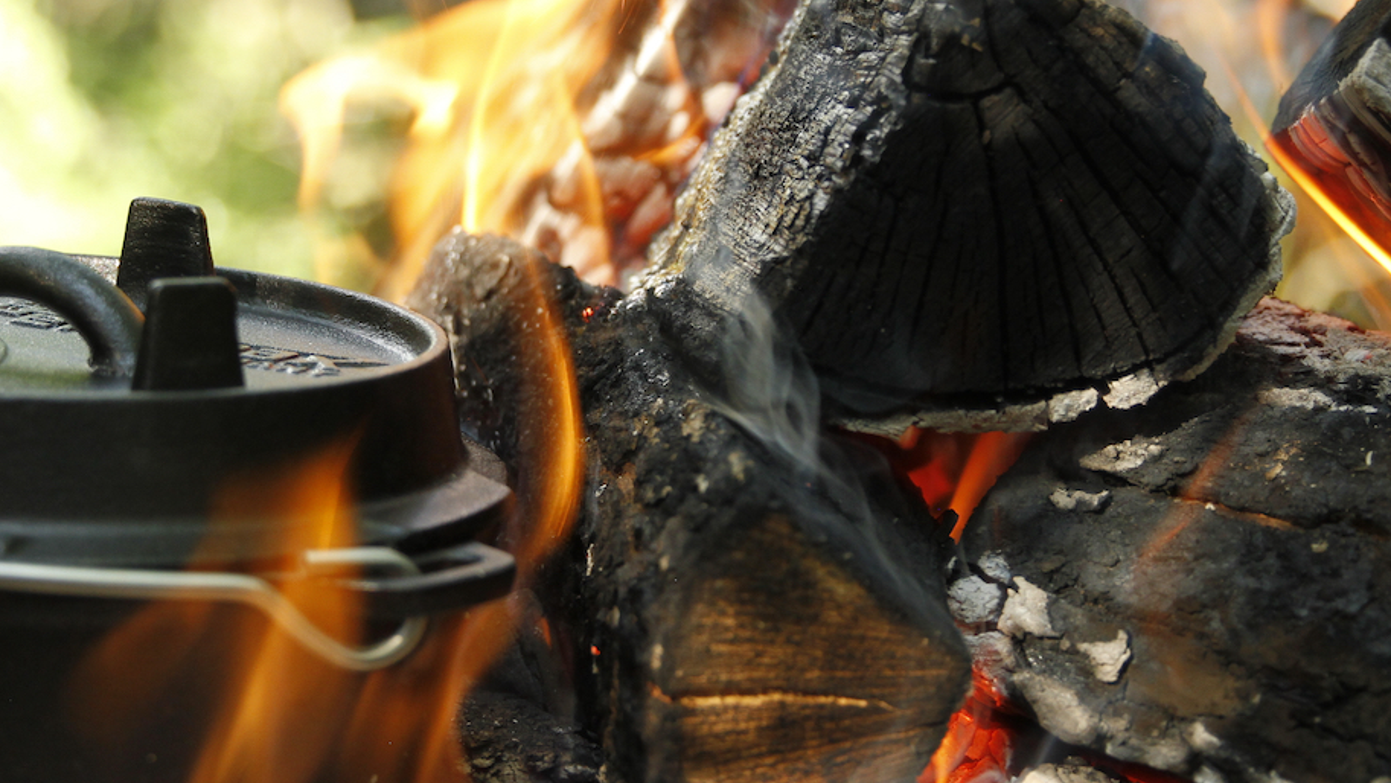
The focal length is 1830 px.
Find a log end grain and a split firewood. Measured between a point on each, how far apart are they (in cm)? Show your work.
Log end grain: pixel (980, 197), depth ≈ 55.9 cm
Split firewood: pixel (716, 591), depth ≈ 51.2 cm
Difference in the image plane ≈ 14.2 cm
Depth difference = 55.9 - 51.2 = 4.7 cm
Total distance = √(difference in the image plane² + depth difference²) = √(14.2² + 4.7²) = 15.0 cm
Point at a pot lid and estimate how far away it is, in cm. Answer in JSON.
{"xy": [6, 404], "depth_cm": 44.7}
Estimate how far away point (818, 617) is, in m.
0.51
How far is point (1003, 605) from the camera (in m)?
0.58
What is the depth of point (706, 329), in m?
0.59
